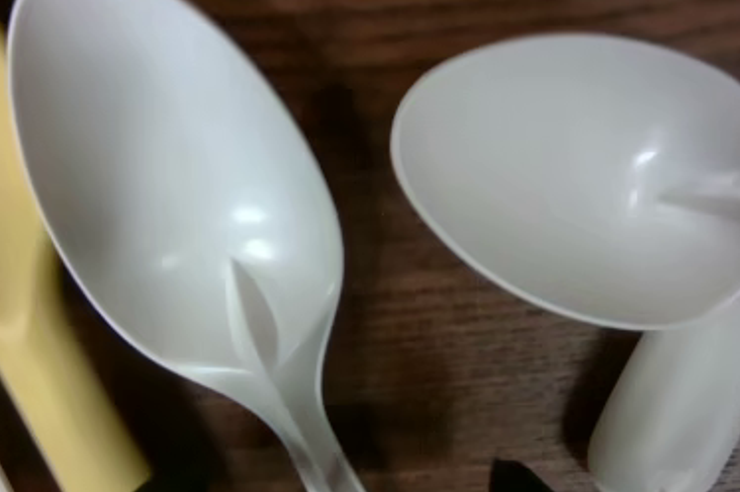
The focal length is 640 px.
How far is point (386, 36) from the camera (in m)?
0.093
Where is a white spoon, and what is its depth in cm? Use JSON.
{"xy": [175, 174], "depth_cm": 8.7}
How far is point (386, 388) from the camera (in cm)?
10.5
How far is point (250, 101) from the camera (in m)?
0.084
